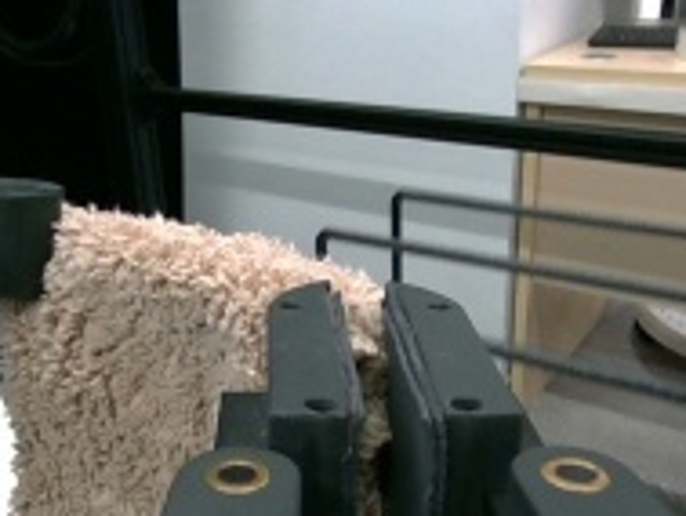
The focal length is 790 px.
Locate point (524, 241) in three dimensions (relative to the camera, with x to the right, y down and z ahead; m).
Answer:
(0.348, -0.029, 1.559)

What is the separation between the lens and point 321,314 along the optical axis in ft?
0.350

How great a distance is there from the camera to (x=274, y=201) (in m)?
1.826

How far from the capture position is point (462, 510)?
0.258 feet

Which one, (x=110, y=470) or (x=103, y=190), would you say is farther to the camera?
(x=103, y=190)

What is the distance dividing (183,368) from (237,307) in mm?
20

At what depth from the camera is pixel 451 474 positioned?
0.078m

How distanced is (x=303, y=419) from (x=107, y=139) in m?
1.618

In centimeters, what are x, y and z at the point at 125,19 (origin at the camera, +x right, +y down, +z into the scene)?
(-41.6, -45.1, 149.8)

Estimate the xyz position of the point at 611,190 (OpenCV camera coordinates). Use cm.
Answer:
(47.2, -11.7, 143.6)

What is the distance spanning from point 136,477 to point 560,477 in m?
0.112

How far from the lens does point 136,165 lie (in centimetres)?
159.7

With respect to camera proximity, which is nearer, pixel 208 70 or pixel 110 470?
pixel 110 470

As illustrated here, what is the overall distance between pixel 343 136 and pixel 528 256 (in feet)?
1.472

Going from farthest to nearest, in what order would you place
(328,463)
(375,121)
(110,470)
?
(375,121)
(110,470)
(328,463)

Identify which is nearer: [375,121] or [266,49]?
[375,121]

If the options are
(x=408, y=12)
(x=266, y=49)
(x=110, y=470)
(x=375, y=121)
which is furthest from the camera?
(x=266, y=49)

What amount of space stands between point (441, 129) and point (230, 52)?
28.55 inches

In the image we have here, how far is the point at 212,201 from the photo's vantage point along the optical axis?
1.929 meters

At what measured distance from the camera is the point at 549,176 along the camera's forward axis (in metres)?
1.493

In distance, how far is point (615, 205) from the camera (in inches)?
56.77

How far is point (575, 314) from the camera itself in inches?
73.56

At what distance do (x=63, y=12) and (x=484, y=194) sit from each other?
90.6cm
